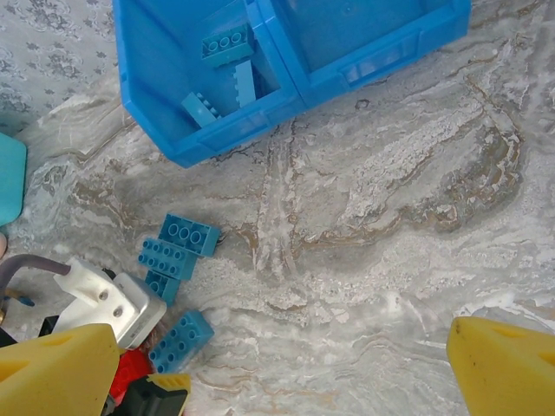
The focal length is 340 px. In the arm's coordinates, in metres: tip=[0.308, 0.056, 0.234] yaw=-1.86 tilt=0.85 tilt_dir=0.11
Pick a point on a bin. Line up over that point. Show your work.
Bin: pixel (217, 139)
Going straight down, the gripper lands at: (386, 324)
Offset right in the image ≈ -0.140 m
Offset up in the image ≈ 0.182 m
Image right, in the arm's axes = (cos(yaw), sin(yaw)) = (cos(-1.86), sin(-1.86)) = (-0.285, -0.958)
Image up, in the arm's axes = (-sin(yaw), cos(yaw)) = (0.958, -0.285)
Move = offset right * image right + offset up * image up = -0.140 * (-0.285, -0.958) + 0.182 * (0.958, -0.285) = (0.214, 0.082) m
Goal = tip + move = (0.308, 0.056) + (0.214, 0.082) = (0.522, 0.138) m
Distance to move = sqrt(0.214^2 + 0.082^2) = 0.229 m
Lined up before the move (within 0.02 m)? 0.229 >= 0.02, so no
